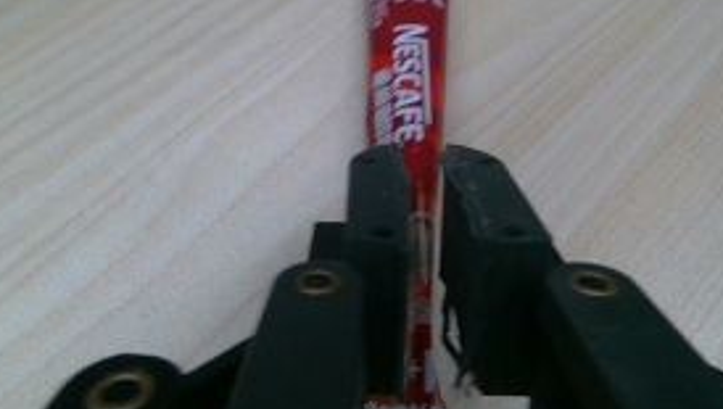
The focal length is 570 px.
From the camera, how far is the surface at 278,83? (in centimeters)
Approx. 15.1 centimeters
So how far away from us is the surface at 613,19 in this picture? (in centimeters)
Approx. 16.9 centimeters
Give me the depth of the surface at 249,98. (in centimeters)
Approx. 14.8 centimeters
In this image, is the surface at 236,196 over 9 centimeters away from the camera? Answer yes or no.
Yes
